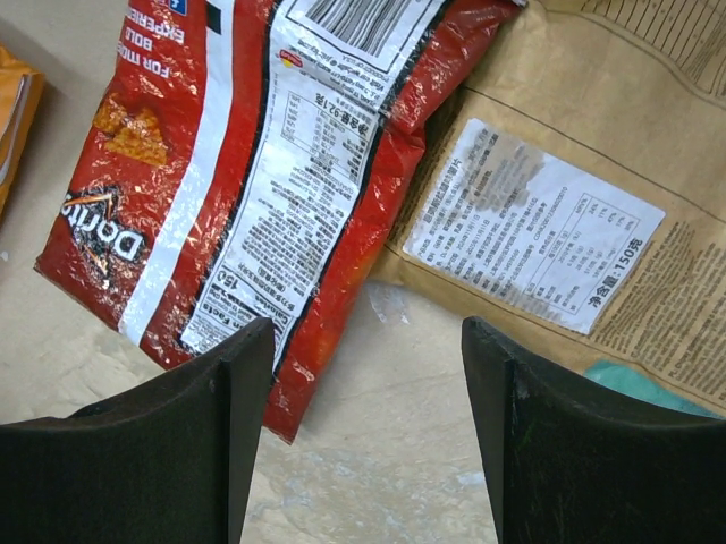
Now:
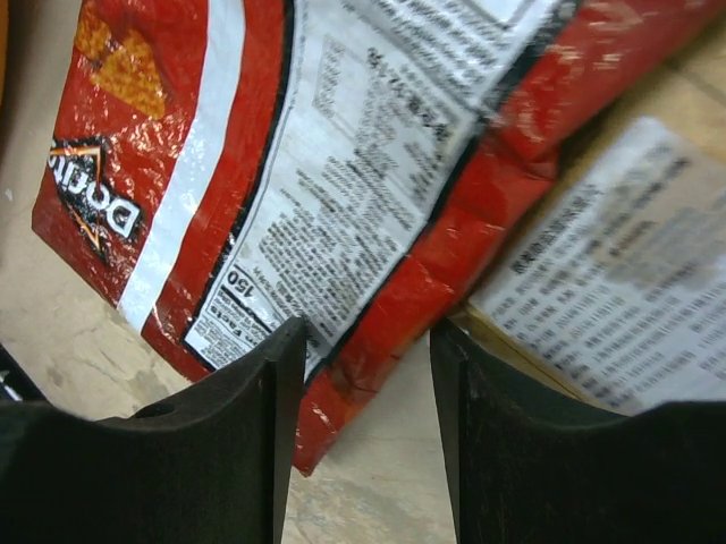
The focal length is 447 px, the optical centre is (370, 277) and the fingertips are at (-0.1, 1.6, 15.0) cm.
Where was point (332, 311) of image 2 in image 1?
[302, 276]
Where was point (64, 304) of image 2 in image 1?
[51, 348]
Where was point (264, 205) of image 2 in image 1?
[246, 214]
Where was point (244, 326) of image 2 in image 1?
[232, 314]
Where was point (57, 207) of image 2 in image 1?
[69, 246]
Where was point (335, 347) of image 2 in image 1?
[306, 303]
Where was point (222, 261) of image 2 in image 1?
[212, 265]
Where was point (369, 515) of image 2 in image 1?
[346, 477]
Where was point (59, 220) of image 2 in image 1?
[70, 256]
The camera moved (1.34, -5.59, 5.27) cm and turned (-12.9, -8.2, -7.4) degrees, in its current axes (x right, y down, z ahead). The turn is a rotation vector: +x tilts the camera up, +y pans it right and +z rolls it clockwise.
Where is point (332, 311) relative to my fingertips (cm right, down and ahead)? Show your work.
In image 1: (302, 276)
Lens distortion: small
With the camera's turn undone = (302, 276) rotated by (12.9, 8.2, 7.4) degrees = (373, 169)
Shift in y = 169 - 311 = -142 px
Pixels from centre = 169 - 277 = -108 px
Depth = (focal length * move down - pixels from centre * move ahead) / shift = (447 * (-5.59) - (-108) * 5.27) / (-142) = (-2498.73 - (-569.16)) / (-142) = -1929.57 / (-142) = 13.6 cm
Right of the camera = (x - centre x) * depth / focal length = (332 - 370) * 13.6 / 447 = -1.2 cm
Down from the camera = (y - centre y) * depth / focal length = (311 - 277) * 13.6 / 447 = 1.0 cm
From the fingertips = (right, down, depth) - fingertips = (-1.2, 1.0, 13.6) - (-0.1, 1.6, 15.0) = (-1.1, -0.6, -1.4) cm
Between the fingers? maybe
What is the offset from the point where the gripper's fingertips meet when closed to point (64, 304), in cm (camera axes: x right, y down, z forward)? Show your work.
In image 1: (51, 348)
Lens distortion: small
With the camera's turn undone = (51, 348) rotated by (12.9, 8.2, 7.4) degrees = (140, 211)
Shift in y = 211 - 304 = -93 px
Pixels from centre = 211 - 277 = -66 px
Depth = (focal length * move down - pixels from centre * move ahead) / shift = (447 * (-5.59) - (-66) * 5.27) / (-93) = (-2498.73 - (-347.82)) / (-93) = -2150.91 / (-93) = 23.1 cm
Right of the camera ≈ -16.1 cm
Down from the camera ≈ 1.4 cm
From the fingertips = (right, down, depth) - fingertips = (-16.1, 1.4, 23.1) - (-0.1, 1.6, 15.0) = (-16.0, -0.2, 8.1) cm
Between the fingers? no
